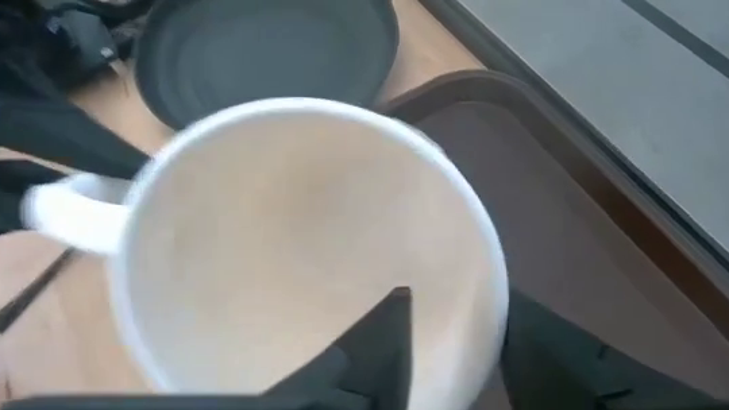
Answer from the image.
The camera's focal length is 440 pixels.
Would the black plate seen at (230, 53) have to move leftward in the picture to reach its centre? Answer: no
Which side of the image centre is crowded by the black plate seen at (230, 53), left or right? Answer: left
